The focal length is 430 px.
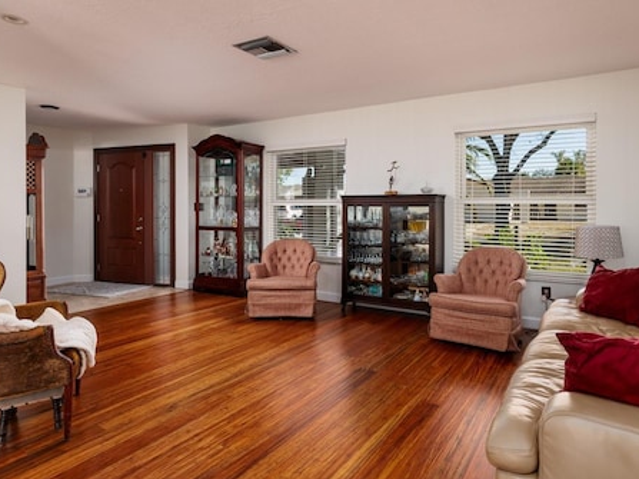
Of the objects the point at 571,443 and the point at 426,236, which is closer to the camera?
the point at 571,443

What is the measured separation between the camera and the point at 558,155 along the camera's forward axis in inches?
164

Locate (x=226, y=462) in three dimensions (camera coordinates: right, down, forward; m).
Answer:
(-0.44, 1.06, 2.15)

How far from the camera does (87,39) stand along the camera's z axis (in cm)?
329

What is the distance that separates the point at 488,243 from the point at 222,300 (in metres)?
3.48

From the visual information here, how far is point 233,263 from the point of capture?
250 inches

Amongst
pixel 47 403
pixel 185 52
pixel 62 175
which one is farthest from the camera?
pixel 62 175

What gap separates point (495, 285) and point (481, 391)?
1509 mm

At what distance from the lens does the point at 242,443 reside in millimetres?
2314

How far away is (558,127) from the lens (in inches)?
163

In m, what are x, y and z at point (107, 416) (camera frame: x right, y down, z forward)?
(-1.22, 1.02, 2.65)

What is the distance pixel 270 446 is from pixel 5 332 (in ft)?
4.60

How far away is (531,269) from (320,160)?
3002 millimetres

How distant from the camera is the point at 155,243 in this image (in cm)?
710

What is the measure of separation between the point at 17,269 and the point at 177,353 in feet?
7.94

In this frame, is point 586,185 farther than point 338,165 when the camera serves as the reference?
No

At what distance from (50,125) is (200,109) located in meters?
2.96

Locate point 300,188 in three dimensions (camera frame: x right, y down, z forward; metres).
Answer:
(-0.25, -0.75, 6.11)

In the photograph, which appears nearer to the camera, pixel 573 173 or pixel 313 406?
pixel 313 406

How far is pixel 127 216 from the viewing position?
7.19 meters

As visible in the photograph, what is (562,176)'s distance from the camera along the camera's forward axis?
417 centimetres

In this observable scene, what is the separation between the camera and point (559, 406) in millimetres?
1316

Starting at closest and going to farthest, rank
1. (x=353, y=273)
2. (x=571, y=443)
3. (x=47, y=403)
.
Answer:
(x=571, y=443) → (x=47, y=403) → (x=353, y=273)
